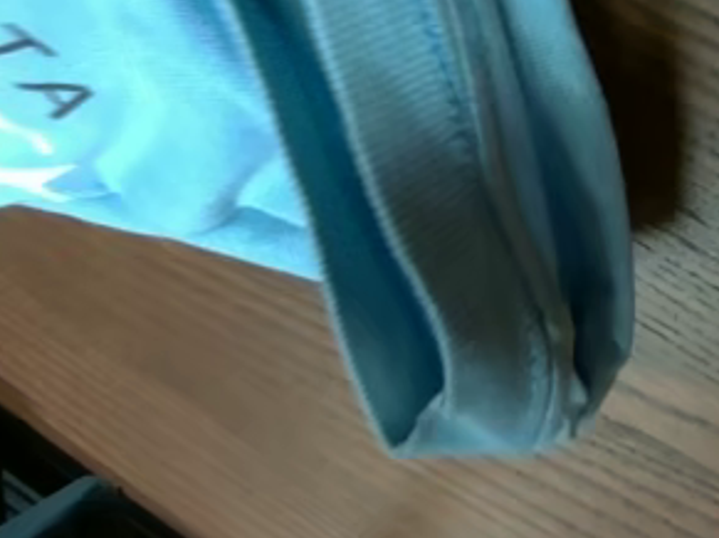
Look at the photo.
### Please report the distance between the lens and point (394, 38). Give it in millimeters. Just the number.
112

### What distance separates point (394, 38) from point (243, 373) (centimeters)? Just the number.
16.1

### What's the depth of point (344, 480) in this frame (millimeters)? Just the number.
254

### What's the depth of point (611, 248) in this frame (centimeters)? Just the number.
12.8

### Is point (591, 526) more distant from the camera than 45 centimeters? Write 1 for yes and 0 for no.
0

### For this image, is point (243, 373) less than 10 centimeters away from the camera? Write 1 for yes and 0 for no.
0

